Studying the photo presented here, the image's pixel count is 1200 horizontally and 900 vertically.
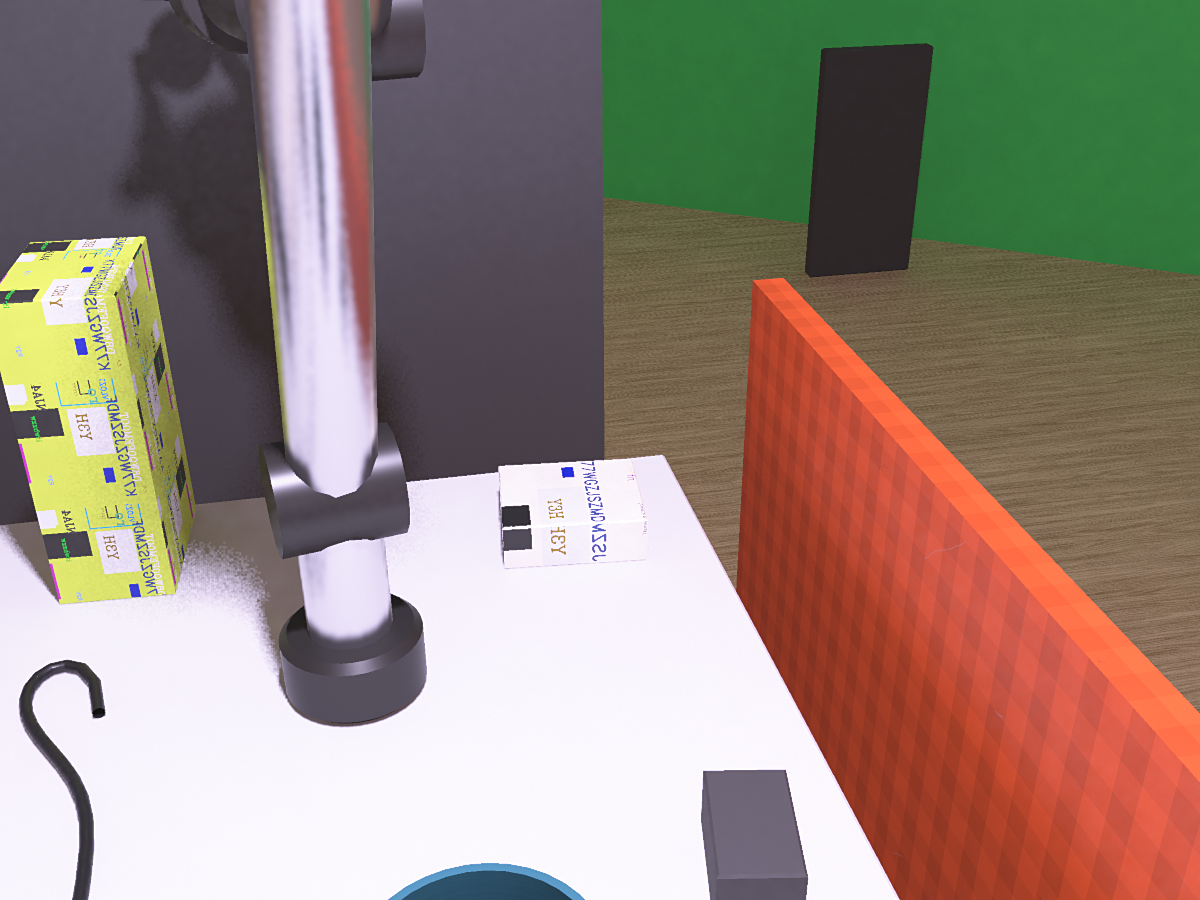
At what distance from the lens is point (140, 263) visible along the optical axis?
0.660 meters

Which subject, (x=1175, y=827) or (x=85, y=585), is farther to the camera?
(x=85, y=585)

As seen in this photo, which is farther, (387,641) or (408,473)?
(408,473)

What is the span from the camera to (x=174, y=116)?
0.889 meters

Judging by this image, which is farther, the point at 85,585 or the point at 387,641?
the point at 85,585

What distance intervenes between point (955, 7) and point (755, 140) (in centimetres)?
64.3

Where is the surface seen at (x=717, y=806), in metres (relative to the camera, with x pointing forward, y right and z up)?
(0.498, 0.047, -0.141)

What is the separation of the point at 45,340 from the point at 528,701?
0.290 meters

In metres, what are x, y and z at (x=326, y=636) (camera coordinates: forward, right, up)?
(0.579, -0.126, -0.086)

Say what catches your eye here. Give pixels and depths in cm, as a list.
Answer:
- block (751, 836): 48.4 cm

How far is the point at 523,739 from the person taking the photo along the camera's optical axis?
578 millimetres

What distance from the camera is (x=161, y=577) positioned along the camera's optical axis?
2.217ft

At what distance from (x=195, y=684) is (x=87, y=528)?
0.109 metres

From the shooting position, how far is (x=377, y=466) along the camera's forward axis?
545 millimetres

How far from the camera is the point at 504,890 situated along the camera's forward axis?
1.248 ft

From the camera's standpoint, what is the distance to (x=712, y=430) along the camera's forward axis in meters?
2.477

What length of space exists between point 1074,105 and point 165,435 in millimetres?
2990

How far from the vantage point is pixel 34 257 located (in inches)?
25.52
